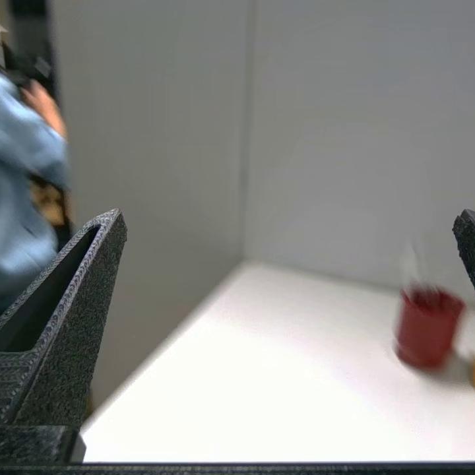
Prompt: The red cup — real length, in m?
Response: That's around 0.111 m.

